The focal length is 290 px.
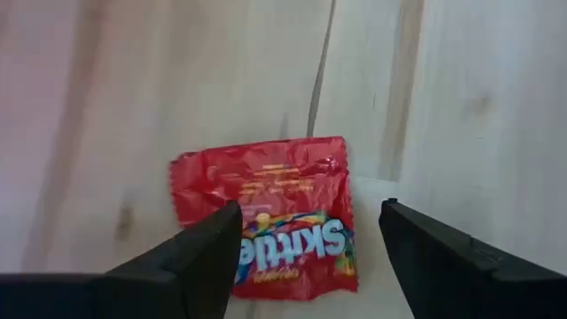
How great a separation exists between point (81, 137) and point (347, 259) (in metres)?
0.15

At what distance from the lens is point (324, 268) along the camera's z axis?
5.09 inches

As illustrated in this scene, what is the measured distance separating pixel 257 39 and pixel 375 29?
0.06 metres

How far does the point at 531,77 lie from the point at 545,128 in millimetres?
26

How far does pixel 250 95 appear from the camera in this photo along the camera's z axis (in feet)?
0.49

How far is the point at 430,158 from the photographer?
13.8 centimetres

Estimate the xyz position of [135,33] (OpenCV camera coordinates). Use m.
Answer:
(-0.080, -0.068, 0.159)

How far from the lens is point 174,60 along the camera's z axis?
0.15 m

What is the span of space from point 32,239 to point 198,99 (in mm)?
110

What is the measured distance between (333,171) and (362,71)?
54mm

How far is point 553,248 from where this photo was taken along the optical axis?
12.9 centimetres

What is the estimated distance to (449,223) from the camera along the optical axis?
0.13 meters

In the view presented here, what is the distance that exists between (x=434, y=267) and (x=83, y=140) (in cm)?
16.8

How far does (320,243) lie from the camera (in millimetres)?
130

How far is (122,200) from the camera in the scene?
0.15m

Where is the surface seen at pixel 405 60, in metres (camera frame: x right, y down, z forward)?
(0.062, -0.050, 0.146)

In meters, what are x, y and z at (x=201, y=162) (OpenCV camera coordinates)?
(-0.039, 0.001, 0.140)

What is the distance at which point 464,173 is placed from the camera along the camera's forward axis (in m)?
0.14
